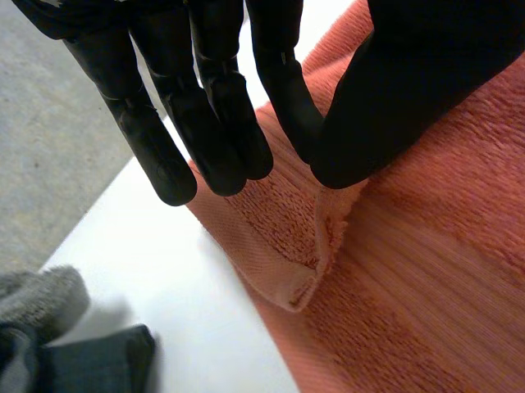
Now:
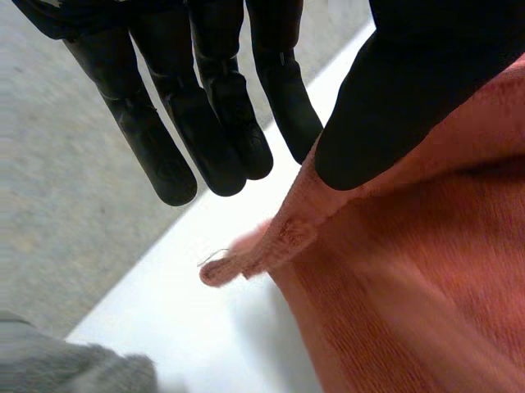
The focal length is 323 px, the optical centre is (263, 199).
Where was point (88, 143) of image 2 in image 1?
[6, 91]
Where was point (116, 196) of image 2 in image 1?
[50, 149]
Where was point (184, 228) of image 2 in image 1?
[127, 175]
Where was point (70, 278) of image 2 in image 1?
[12, 237]
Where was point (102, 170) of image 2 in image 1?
[28, 121]
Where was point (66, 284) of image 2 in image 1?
[8, 244]
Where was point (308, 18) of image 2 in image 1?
out of view
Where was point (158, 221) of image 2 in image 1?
[101, 172]
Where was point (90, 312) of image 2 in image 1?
[40, 269]
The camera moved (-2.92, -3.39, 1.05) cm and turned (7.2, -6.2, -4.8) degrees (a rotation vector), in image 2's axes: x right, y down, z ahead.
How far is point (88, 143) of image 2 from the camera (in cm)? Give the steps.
Same point in image 1: (6, 91)
Lens distortion: small
With the camera's turn undone = (6, 91) rotated by (-7.2, 6.2, 4.8) degrees = (73, 123)
Shift in y = 123 − 143 = -20 px
Pixels from centre = 123 − 199 = -76 px
Depth = (focal length × move down − pixels from centre × move ahead) / shift = (323 × (-3.39) − (-76) × 1.05) / (-20) = (-1094.97 − (-79.8)) / (-20) = -1015.17 / (-20) = 50.8 cm
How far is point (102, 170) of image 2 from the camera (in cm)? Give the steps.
Same point in image 1: (28, 121)
Lens distortion: small
With the camera's turn undone = (28, 121) rotated by (-7.2, 6.2, 4.8) degrees = (87, 150)
Shift in y = 150 − 170 = -20 px
Pixels from centre = 150 − 199 = -49 px
Depth = (focal length × move down − pixels from centre × move ahead) / shift = (323 × (-3.39) − (-49) × 1.05) / (-20) = (-1094.97 − (-51.45)) / (-20) = -1043.52 / (-20) = 52.2 cm
